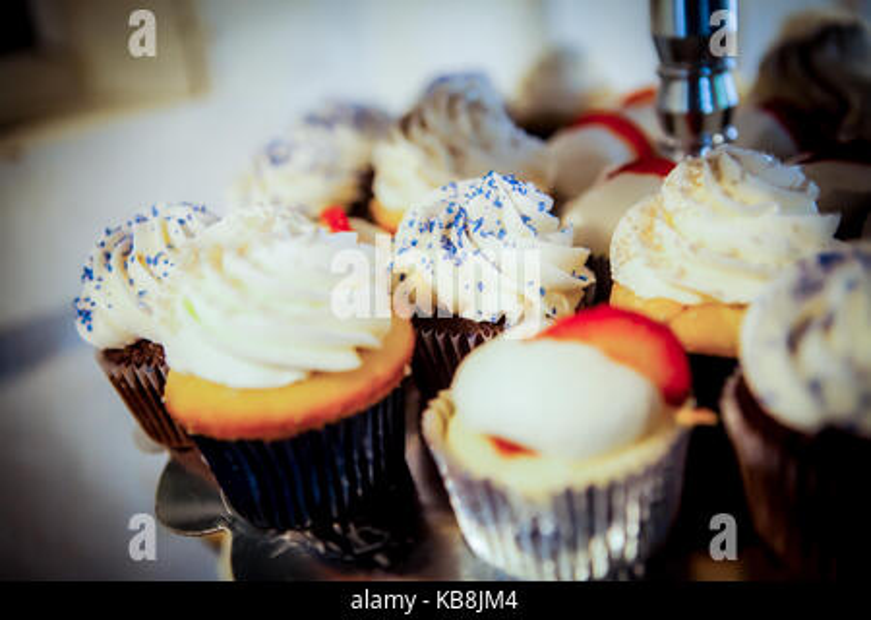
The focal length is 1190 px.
the baked cupcake top at (570, 400) range from camera: 292 millimetres
the red strawberry at (631, 345) range from camera: 305 millimetres
depth at the white frosting swirl at (268, 301): 333 millimetres
sensor-to-white frosted cupcake at (566, 446) distance: 294 millimetres
3D dist the white frosting swirl at (268, 301) to the red strawberry at (631, 345): 102 millimetres
estimated depth of the silver foil cupcake liner at (564, 516): 302 millimetres
distance between the silver foil cupcake liner at (564, 516) and the baked cupcake top at (570, 400): 32 millimetres
range to the point at (471, 262): 371 millimetres
